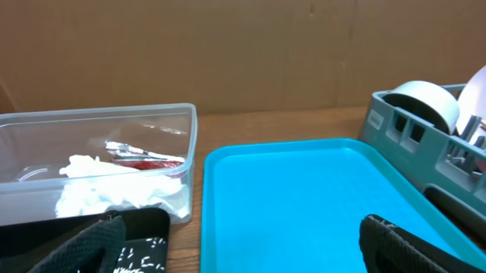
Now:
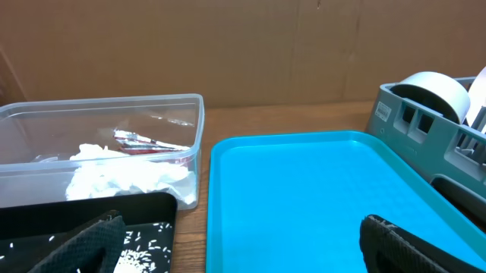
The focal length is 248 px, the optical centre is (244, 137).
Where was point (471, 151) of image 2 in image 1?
[461, 159]
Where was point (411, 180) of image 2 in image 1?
[403, 189]
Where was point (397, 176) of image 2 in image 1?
[390, 185]
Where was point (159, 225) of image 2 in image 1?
[152, 241]
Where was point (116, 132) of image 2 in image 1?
[107, 143]
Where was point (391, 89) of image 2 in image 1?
[383, 97]
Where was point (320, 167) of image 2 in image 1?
[313, 176]
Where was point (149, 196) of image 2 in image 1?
[141, 211]
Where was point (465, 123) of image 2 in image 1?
[455, 132]
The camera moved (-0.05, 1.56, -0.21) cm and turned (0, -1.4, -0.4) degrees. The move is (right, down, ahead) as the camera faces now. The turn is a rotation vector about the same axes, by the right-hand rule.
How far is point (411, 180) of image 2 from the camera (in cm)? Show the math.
Same point in image 1: (403, 189)
Lens distortion: small
Without the rotation = (403, 189) rotated by (0, 1.4, 0.4) degrees = (411, 191)
Disparity in y = 191 - 180 = 11 px
Pixels from centre = 191 - 137 = 54 px
Depth = (focal length * move down - pixels from centre * move ahead) / disparity = (248 * 1.56 - 54 * (-0.21)) / 11 = (386.88 - (-11.34)) / 11 = 398.22 / 11 = 36.2 cm
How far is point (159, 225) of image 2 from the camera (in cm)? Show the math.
Same point in image 1: (152, 241)
Lens distortion: small
Without the rotation = (152, 241) rotated by (0, 1.4, 0.4) degrees = (158, 239)
Disparity in y = 239 - 225 = 14 px
Pixels from centre = 239 - 137 = 102 px
Depth = (focal length * move down - pixels from centre * move ahead) / disparity = (248 * 1.56 - 102 * (-0.21)) / 14 = (386.88 - (-21.42)) / 14 = 408.3 / 14 = 29.2 cm
